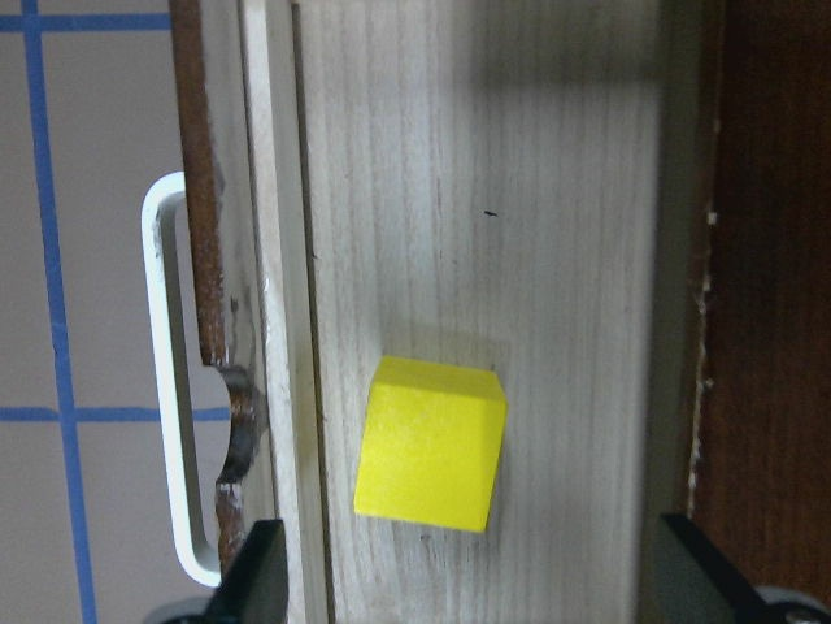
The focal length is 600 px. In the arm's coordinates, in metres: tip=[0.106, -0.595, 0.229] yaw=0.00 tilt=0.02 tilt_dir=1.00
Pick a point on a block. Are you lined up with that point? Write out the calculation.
Block: pixel (434, 428)
Spot straight below the gripper: (453, 463)
Offset right in the picture ~ -0.006 m
Offset up in the picture ~ 0.013 m
Picture right, in the arm's axes = (cos(yaw), sin(yaw)) = (cos(0.00), sin(0.00)) = (1.000, 0.000)
Picture up, in the arm's axes = (-sin(yaw), cos(yaw)) = (0.000, 1.000)
Move = offset right * picture right + offset up * picture up = -0.006 * (1.000, 0.000) + 0.013 * (0.000, 1.000) = (-0.006, 0.013) m
Target = tip + move = (0.106, -0.595) + (-0.006, 0.013) = (0.100, -0.582) m
Distance to move = sqrt((-0.006)**2 + 0.013**2) = 0.014 m
Lined up (within 0.02 m)? 0.014 < 0.02, so yes
